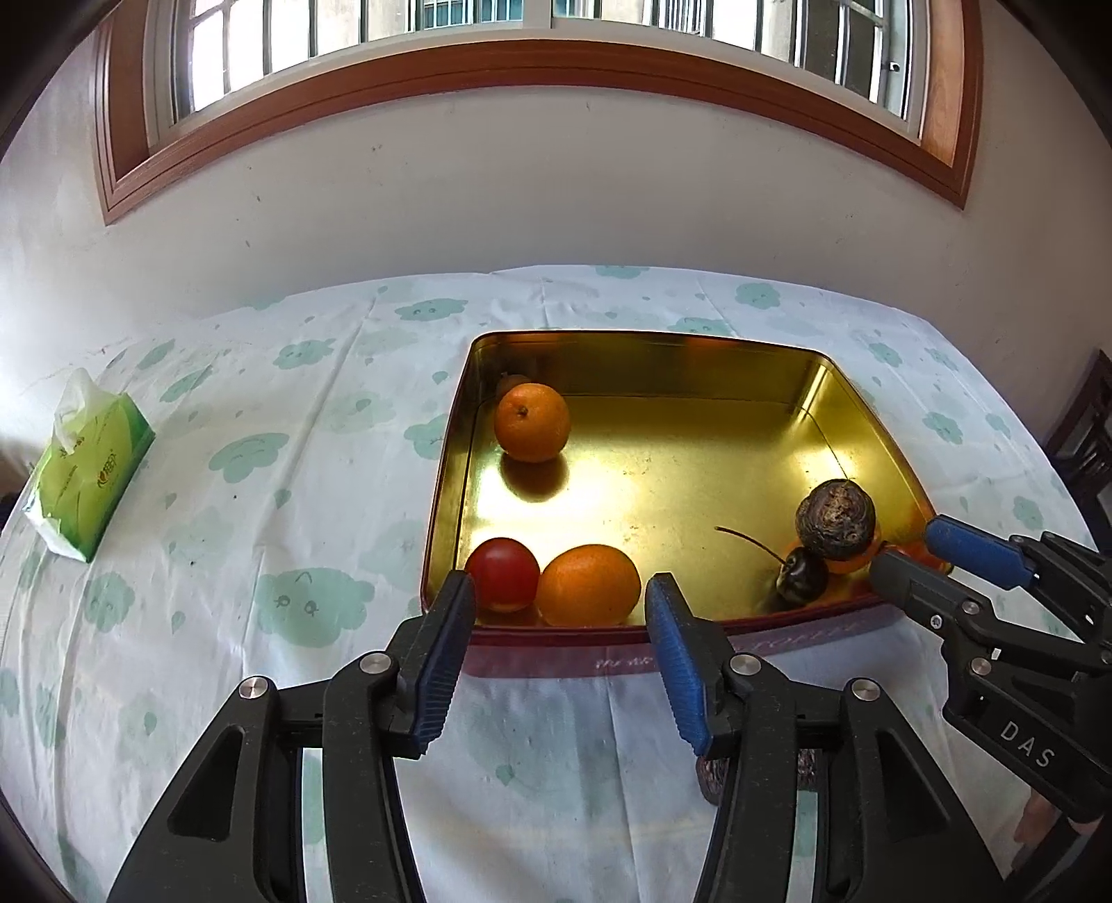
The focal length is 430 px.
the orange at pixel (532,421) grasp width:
1.6 inches
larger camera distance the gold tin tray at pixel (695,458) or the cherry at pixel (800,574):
The gold tin tray
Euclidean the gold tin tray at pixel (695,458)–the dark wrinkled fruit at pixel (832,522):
3.9 inches
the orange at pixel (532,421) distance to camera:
8.6 inches
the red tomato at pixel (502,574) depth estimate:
6.4 inches
